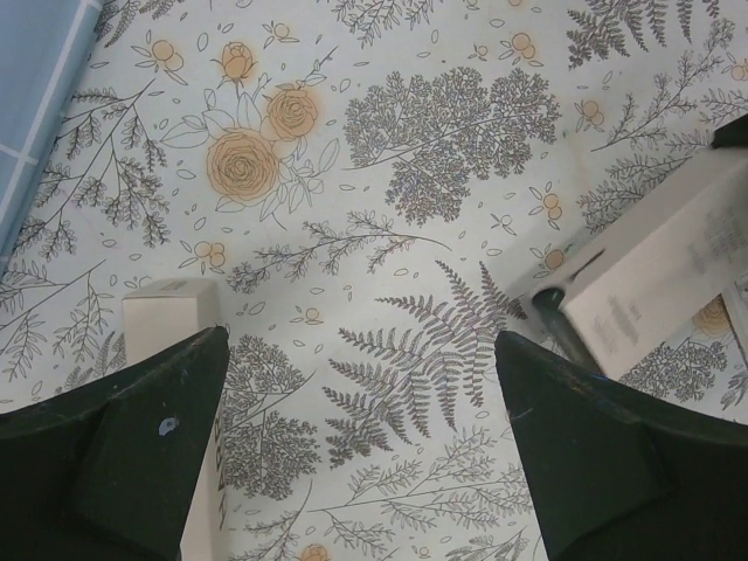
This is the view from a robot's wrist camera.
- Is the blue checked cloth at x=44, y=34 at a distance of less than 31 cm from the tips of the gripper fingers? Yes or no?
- Yes.
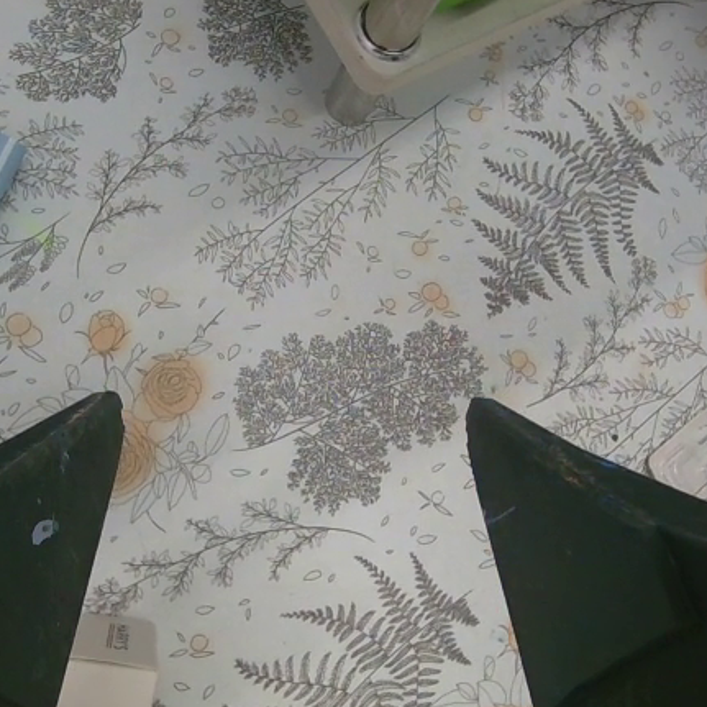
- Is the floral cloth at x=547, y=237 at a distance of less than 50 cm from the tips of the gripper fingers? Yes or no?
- Yes.
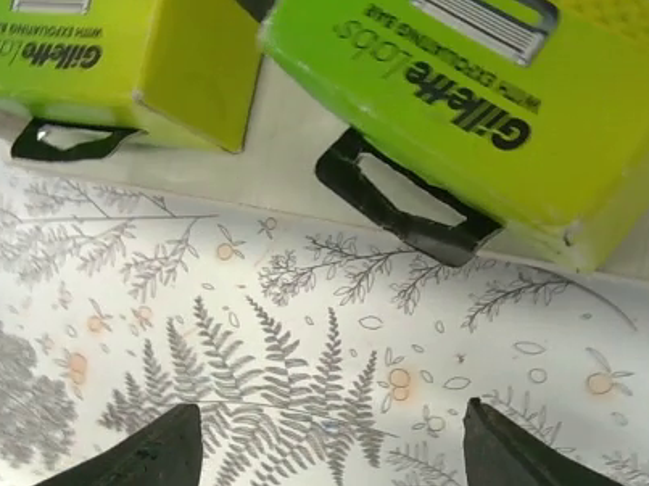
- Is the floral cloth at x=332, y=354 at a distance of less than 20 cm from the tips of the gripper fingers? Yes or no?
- Yes.
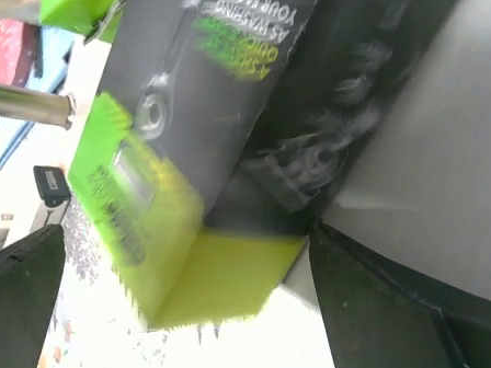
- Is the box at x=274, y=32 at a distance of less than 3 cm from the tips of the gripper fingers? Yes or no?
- No.
